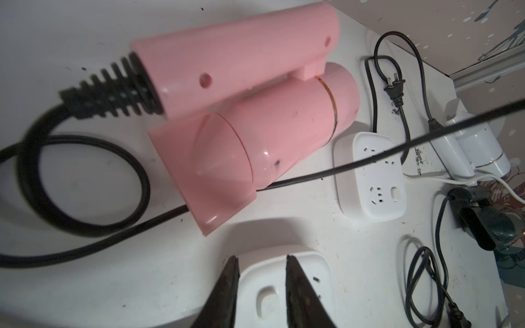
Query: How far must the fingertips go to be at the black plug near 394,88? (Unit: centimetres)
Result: Something like 34.3 cm.
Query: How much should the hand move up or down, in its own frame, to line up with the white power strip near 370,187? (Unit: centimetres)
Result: Shift 2.8 cm down.
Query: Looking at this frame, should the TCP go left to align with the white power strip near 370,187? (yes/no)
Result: no
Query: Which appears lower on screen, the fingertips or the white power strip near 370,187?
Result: In the photo, the fingertips appear lower than the white power strip near 370,187.
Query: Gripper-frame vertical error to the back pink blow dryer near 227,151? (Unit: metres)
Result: Move 0.045 m up.
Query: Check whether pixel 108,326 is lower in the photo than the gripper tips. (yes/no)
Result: Yes.
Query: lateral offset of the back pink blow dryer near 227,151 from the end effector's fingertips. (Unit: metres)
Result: About 0.020 m to the left.
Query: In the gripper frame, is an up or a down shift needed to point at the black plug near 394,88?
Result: It's up.
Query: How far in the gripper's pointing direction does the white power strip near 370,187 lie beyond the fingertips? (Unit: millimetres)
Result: I'd say 106 mm.
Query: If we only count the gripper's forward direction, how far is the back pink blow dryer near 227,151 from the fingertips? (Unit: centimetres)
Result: About 3.3 cm, forward only.
